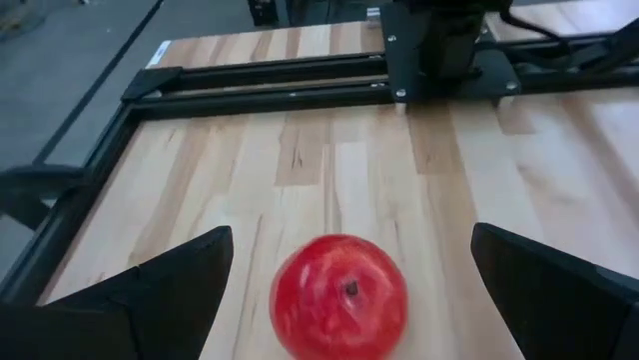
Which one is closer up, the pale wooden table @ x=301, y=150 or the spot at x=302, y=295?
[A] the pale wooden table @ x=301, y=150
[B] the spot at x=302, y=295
[B]

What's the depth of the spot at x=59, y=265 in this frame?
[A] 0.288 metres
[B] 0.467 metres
[A]

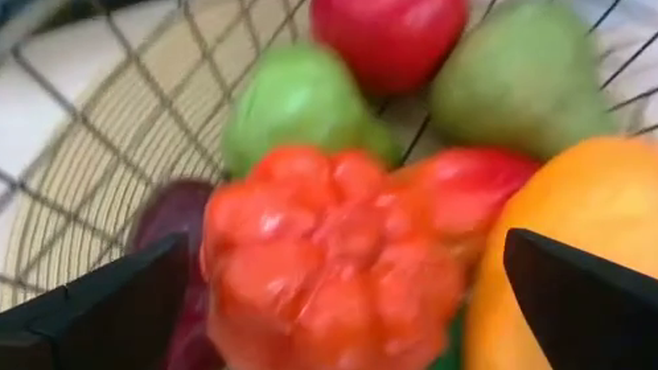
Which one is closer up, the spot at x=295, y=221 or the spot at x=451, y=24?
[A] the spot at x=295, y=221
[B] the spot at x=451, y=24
[A]

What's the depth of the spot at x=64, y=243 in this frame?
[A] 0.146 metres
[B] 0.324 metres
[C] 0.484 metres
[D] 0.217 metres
[D]

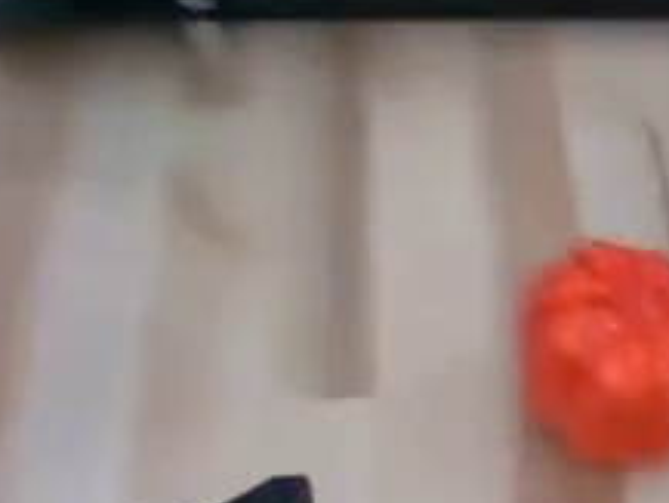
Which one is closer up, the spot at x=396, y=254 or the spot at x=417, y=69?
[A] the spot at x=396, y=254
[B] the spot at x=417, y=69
[A]

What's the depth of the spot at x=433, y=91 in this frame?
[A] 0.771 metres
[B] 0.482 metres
[B]

